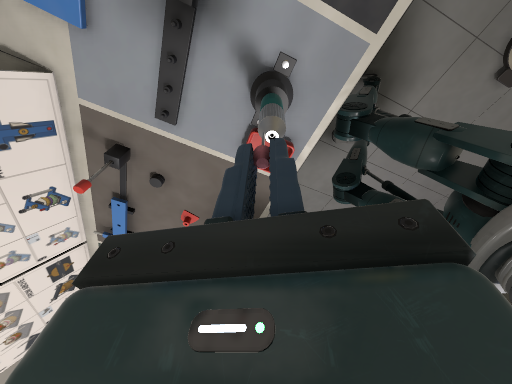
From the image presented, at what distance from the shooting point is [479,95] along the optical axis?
1.01 meters

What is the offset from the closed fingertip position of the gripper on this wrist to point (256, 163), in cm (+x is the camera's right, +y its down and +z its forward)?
(-0.5, 0.9, -1.3)

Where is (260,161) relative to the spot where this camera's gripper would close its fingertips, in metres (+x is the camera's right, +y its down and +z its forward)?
(-0.002, 0.008, -0.014)

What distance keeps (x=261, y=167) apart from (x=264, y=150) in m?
0.01

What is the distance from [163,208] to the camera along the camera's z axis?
45.5 cm

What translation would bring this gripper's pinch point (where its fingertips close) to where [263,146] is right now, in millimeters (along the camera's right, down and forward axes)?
(0, -3, -9)

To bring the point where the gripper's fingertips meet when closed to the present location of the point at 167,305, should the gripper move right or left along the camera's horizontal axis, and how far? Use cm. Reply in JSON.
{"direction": "left", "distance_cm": 2.7}

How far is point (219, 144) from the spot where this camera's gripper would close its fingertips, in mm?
215

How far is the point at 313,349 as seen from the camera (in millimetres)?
39

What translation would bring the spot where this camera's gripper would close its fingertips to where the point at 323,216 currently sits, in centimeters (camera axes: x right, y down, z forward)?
(1.5, 3.6, -8.7)

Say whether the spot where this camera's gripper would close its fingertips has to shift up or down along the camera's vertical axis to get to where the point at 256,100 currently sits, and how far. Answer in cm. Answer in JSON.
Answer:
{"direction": "up", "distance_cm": 8.6}

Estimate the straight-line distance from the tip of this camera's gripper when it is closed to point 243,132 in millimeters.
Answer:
196

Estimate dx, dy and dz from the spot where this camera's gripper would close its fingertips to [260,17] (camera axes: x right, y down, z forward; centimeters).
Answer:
(0.0, -17.5, 9.1)

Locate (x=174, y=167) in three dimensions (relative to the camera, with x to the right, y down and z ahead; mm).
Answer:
(-151, -45, 383)

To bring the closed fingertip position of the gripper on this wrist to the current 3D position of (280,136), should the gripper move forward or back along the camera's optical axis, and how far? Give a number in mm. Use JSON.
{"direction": "forward", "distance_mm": 41}

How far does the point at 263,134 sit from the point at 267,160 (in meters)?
0.04

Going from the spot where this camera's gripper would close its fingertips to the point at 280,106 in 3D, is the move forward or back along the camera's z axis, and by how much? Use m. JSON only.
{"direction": "forward", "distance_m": 0.072}

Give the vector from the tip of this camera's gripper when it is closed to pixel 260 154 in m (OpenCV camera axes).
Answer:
(-0.002, 0.004, -0.015)

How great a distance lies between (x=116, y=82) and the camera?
0.967ft
